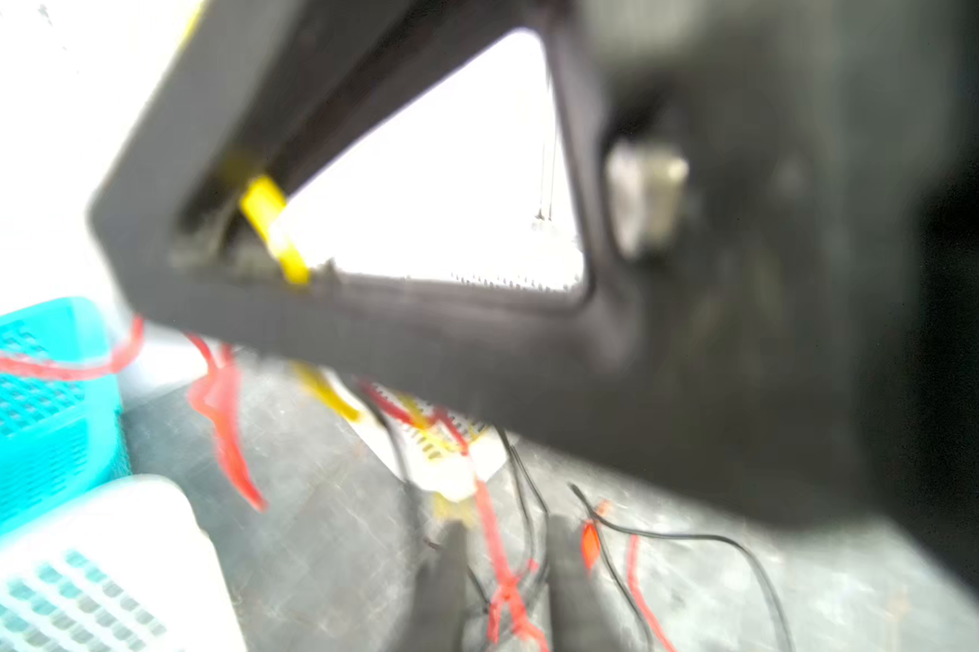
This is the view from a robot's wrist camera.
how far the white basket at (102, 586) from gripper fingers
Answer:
261 mm.
